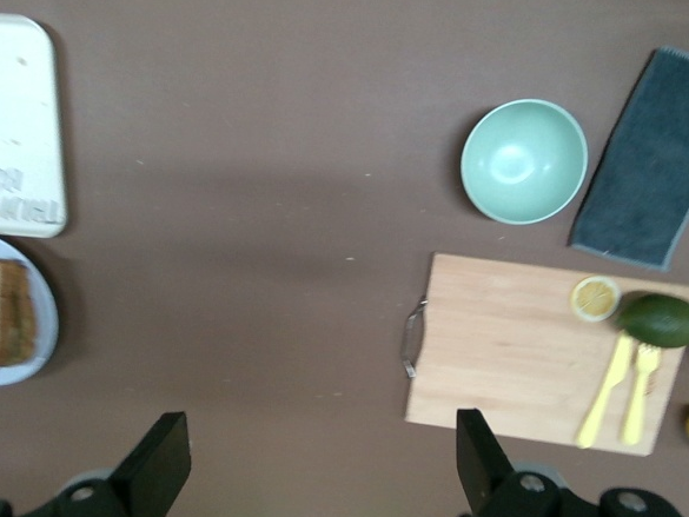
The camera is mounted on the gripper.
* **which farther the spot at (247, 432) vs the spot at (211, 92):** the spot at (247, 432)
